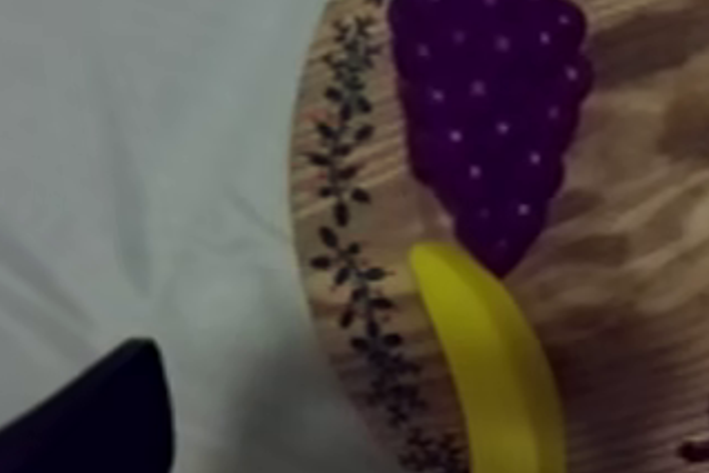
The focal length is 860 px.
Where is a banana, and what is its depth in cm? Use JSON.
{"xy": [492, 407], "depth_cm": 28.4}
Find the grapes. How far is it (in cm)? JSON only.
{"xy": [492, 72], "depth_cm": 28.0}
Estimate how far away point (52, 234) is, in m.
0.38
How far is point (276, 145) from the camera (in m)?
0.35
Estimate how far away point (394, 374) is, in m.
0.33
